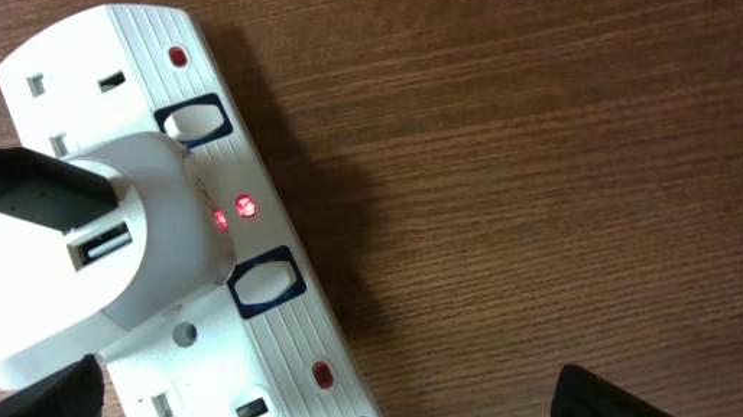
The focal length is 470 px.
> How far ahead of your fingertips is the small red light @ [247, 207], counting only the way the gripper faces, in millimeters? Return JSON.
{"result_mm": 56}
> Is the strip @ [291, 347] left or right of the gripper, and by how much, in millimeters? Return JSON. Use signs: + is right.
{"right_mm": -11}
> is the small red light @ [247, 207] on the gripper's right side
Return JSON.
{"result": false}
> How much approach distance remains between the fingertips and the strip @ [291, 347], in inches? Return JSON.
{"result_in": 1.3}
